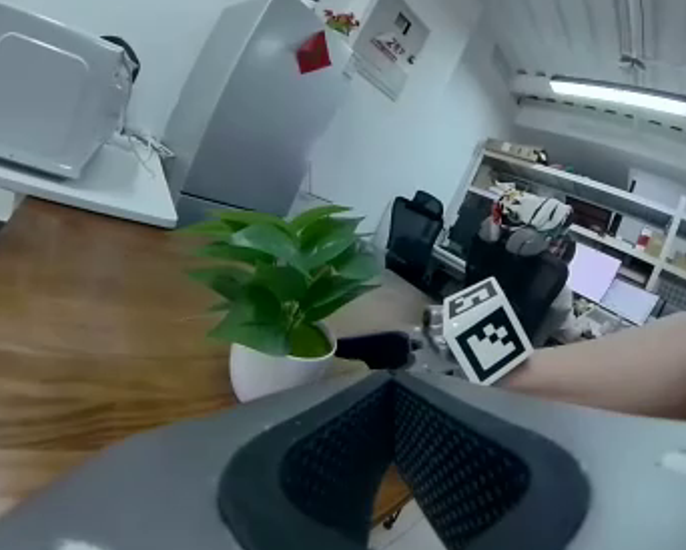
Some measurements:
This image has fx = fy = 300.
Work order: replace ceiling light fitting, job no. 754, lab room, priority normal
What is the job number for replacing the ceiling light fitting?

The job number is 754.

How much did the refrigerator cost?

The photo doesn't show a price, so I can't tell what it cost.

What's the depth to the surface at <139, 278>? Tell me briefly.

That's 1.3 ft.

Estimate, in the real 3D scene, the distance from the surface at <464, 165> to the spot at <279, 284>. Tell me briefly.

Straight line: 9.5 ft.

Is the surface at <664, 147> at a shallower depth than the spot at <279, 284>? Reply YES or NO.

NO

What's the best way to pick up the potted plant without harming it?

Hold it gently by the sides of the pot and keep it upright, rather than pulling on the leaves.

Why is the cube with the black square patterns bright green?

The cube isn't green; it's white with black patterns on its faces.

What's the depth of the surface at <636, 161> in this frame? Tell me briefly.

6.8 ft.

